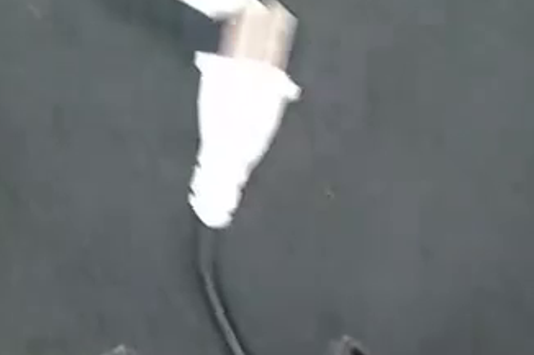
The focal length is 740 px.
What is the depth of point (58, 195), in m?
0.198
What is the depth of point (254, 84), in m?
0.182
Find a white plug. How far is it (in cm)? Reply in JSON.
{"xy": [248, 90], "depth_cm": 18.1}
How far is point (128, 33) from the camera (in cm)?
19.0
